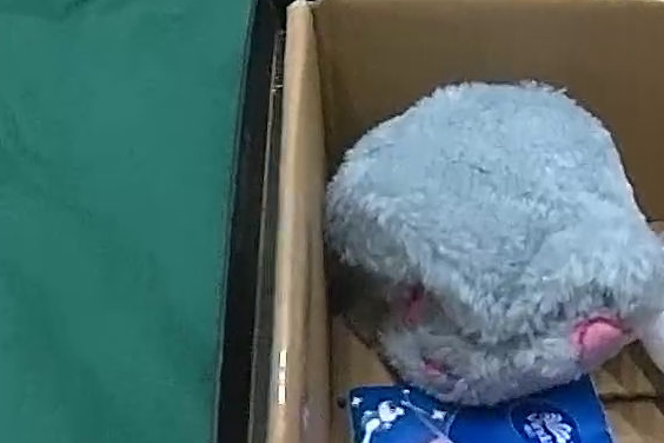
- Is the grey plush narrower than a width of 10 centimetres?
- yes
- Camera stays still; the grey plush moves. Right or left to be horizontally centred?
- left
